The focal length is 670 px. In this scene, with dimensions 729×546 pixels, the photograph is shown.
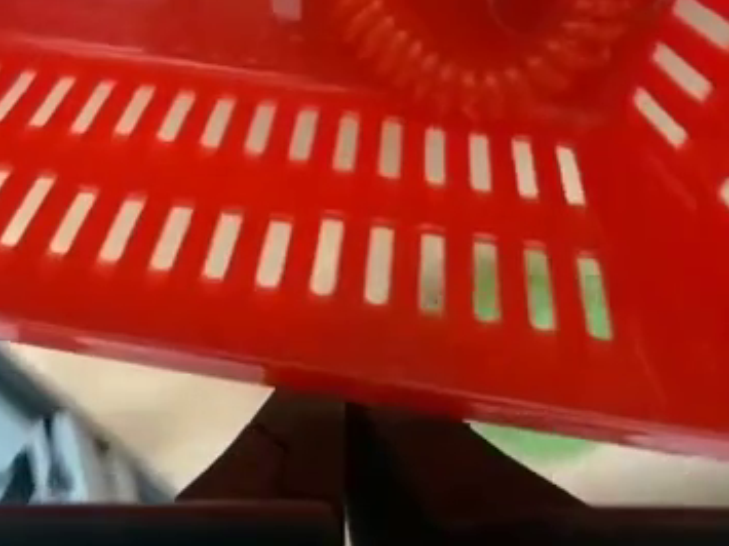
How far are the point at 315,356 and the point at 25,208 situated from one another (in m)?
0.049

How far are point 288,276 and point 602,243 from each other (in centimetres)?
5.2

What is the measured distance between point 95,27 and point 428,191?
72 mm

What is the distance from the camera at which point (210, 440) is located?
7.22 inches

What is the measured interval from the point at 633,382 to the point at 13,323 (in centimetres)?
7.9

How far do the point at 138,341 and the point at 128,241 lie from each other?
1.9 centimetres

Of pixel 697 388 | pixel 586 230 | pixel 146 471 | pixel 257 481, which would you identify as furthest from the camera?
pixel 146 471

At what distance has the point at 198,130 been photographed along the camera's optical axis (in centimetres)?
11.4

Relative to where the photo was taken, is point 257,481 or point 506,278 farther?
point 506,278

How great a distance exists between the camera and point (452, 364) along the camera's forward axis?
8.6 cm

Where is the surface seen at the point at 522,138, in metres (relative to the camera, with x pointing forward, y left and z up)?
(0.127, -0.029, 0.025)

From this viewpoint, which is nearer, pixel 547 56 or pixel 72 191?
pixel 72 191

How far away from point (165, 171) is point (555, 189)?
66 mm

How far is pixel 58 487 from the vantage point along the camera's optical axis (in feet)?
0.598

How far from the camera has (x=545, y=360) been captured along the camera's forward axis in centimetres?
8.9

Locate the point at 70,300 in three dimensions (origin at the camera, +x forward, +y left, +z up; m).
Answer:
(0.082, 0.038, -0.004)

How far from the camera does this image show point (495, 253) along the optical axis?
10.4 cm

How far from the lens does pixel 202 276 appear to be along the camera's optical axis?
90 millimetres

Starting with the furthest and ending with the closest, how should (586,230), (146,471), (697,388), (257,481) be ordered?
(146,471) → (586,230) → (697,388) → (257,481)

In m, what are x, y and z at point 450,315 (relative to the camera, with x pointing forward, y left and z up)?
(0.093, -0.011, -0.006)

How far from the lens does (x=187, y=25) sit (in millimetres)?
122

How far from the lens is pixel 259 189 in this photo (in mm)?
105

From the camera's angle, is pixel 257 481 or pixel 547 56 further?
pixel 547 56
